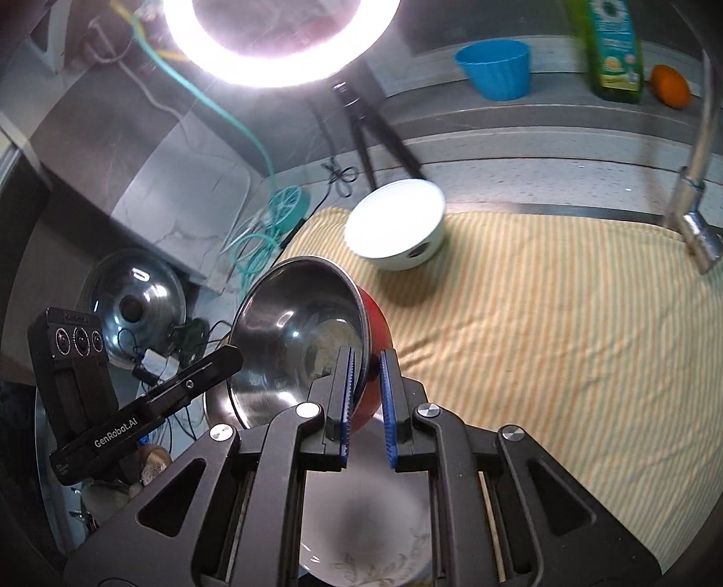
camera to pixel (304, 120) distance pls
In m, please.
0.402 m
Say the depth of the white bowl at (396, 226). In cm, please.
25.9 cm
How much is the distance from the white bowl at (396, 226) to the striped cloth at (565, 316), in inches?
7.0 in
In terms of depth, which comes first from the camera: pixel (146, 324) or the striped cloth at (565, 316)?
the striped cloth at (565, 316)
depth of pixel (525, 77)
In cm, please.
22.8 cm
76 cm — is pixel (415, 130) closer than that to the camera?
yes
